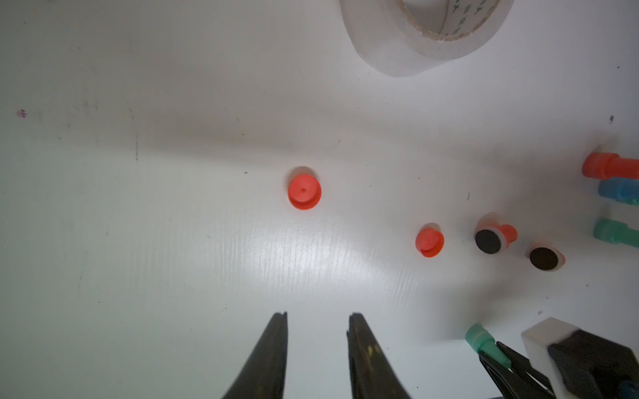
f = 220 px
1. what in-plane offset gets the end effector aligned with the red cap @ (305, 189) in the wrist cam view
left 11 millimetres; up 15 millimetres
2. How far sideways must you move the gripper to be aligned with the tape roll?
right 51 millimetres
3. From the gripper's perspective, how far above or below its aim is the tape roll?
up 108 millimetres
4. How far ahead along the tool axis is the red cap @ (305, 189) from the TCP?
about 98 millimetres
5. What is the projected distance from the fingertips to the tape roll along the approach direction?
about 86 millimetres
